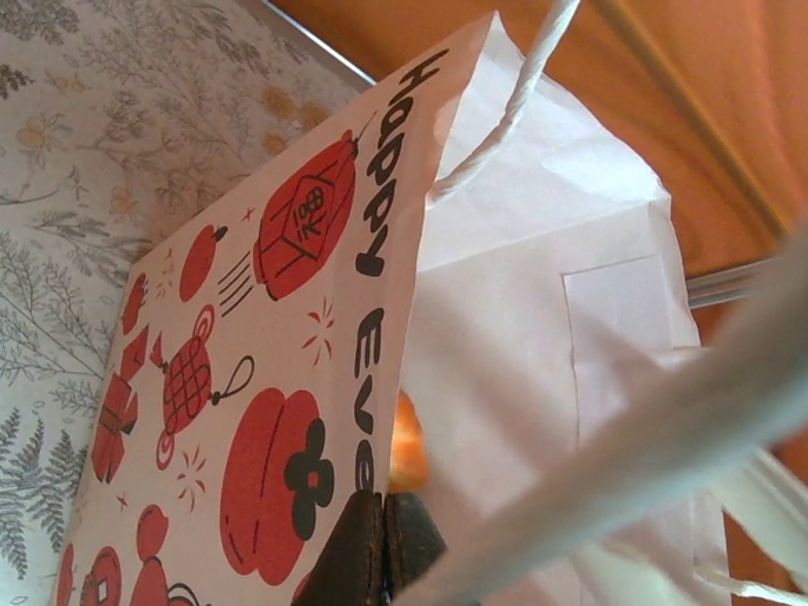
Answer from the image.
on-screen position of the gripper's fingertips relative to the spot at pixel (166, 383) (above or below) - Below.
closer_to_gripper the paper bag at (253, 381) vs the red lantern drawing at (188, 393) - The paper bag.
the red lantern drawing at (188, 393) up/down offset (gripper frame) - 3.9 cm down.
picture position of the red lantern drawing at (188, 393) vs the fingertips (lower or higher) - Higher.
